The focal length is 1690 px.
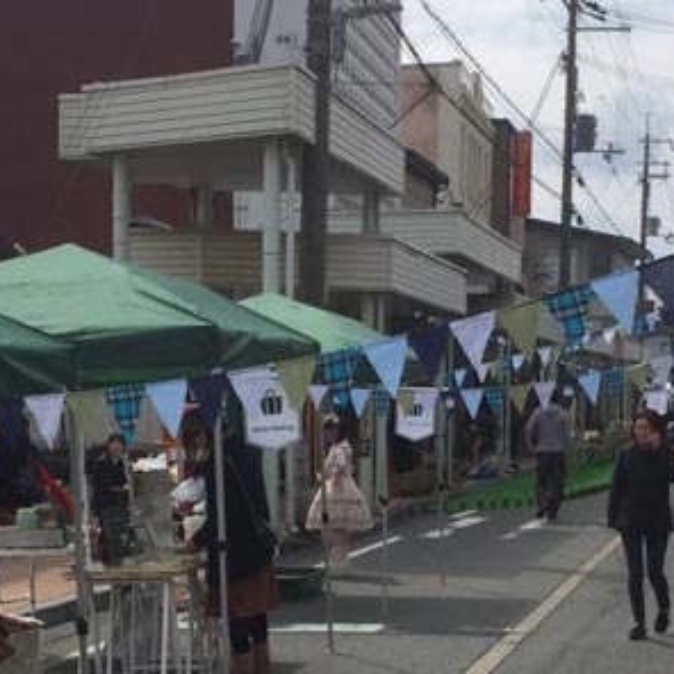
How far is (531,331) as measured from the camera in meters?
12.2

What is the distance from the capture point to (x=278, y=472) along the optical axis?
23.1 meters

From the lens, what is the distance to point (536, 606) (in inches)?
633

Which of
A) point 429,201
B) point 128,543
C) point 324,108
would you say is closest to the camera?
point 128,543

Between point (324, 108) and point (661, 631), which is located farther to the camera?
point (324, 108)

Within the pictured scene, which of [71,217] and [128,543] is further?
[71,217]

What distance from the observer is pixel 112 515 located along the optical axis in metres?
12.3

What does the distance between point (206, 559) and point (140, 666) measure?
3.71 ft

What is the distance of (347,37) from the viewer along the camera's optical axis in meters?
36.9

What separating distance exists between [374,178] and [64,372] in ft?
67.2

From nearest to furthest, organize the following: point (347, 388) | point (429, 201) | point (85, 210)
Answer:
point (347, 388) → point (85, 210) → point (429, 201)

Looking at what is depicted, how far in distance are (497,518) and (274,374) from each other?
16.8m

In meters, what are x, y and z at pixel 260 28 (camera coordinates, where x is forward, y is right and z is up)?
(28.12, -1.24, 5.03)

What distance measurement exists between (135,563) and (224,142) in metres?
12.4

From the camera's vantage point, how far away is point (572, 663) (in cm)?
1261

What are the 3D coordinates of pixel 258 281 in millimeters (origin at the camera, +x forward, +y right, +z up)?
(26005, -1199, 845)

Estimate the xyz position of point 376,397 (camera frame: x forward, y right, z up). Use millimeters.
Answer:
(20616, 487, -739)

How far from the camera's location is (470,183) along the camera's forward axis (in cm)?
5671

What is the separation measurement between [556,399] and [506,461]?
9.30 meters

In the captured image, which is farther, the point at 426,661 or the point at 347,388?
the point at 347,388

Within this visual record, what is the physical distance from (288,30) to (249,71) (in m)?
13.0

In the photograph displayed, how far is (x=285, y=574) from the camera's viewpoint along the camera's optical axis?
16.2 meters

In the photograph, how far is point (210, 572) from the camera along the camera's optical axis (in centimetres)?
1138
